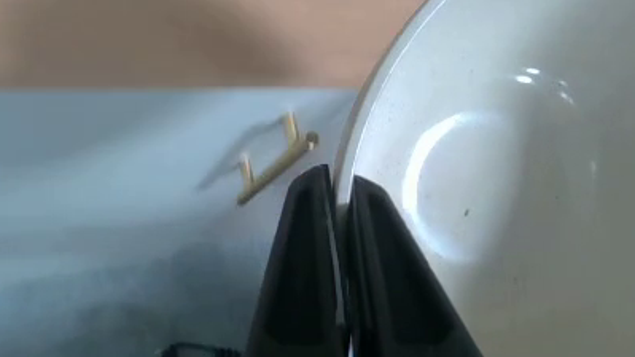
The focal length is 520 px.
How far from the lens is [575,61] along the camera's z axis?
160 mm

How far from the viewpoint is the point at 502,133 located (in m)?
0.17

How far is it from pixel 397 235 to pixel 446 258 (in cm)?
7.3

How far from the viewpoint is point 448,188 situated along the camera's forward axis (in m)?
0.17

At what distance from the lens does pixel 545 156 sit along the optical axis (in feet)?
0.56

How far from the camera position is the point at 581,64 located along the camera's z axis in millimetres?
161

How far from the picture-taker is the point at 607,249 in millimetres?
172

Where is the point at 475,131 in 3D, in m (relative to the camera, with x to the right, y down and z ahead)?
(0.049, -0.014, 0.164)

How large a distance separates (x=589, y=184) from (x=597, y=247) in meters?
0.02

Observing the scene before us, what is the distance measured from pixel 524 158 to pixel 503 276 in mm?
39

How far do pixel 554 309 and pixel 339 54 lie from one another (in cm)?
14.7

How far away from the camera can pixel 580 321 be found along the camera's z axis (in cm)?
16.8

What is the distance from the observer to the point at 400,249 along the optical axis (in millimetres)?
97

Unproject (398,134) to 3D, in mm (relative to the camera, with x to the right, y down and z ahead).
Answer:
(23, -12, 150)

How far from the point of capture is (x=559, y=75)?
163mm

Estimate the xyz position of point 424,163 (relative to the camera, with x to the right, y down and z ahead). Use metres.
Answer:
(0.033, -0.004, 0.160)

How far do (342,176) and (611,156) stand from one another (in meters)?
0.11
